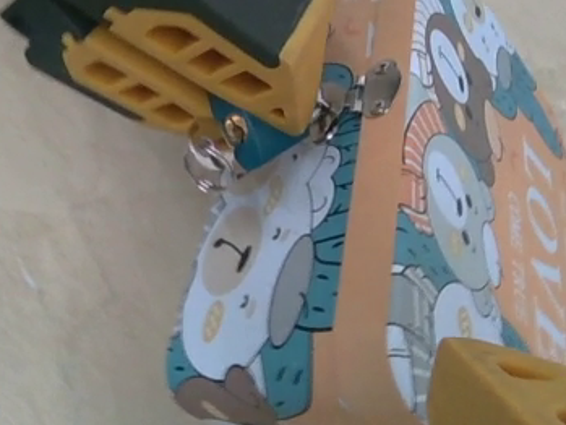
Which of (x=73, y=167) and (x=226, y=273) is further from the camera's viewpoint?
(x=73, y=167)

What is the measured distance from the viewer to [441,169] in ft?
0.589

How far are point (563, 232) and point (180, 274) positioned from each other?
15.0cm

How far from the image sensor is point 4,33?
0.317 meters

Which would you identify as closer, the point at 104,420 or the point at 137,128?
the point at 104,420

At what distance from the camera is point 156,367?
25.7 cm

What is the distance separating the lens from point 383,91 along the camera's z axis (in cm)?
18.1

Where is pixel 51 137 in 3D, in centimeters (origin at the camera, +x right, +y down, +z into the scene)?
(-11.1, -3.6, 29.4)

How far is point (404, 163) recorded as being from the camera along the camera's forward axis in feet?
0.541

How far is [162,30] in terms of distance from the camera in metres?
0.138

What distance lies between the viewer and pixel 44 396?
24.0cm

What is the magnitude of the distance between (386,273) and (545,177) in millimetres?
123

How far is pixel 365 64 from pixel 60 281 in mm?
155

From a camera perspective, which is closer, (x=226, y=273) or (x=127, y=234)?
(x=226, y=273)

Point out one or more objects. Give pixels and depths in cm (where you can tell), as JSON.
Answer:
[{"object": "box", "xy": [420, 240], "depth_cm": 16.2}, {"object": "ring", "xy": [210, 163]}]

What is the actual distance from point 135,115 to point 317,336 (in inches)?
2.95

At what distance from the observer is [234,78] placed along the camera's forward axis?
0.502ft

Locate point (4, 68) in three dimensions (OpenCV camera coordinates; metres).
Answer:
(-0.142, -0.073, 0.306)
